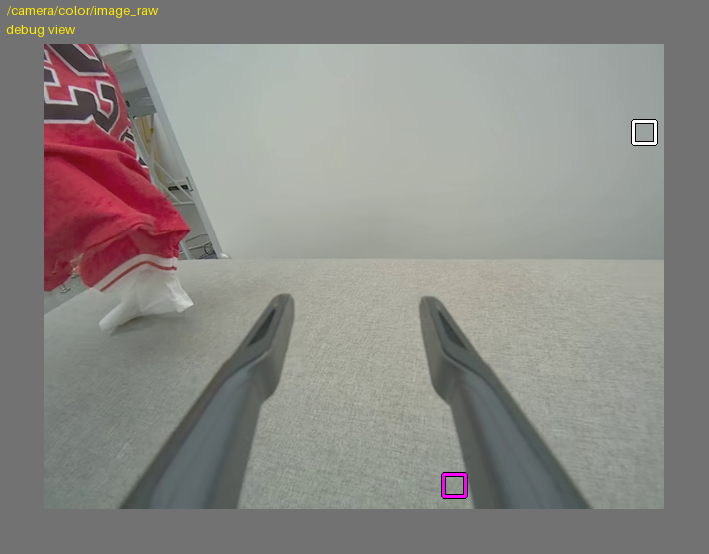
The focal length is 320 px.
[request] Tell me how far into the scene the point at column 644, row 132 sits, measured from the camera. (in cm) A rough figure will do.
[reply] 45
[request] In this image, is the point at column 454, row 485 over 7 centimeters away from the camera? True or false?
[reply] True
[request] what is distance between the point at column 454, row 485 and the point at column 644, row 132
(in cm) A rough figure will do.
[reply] 56
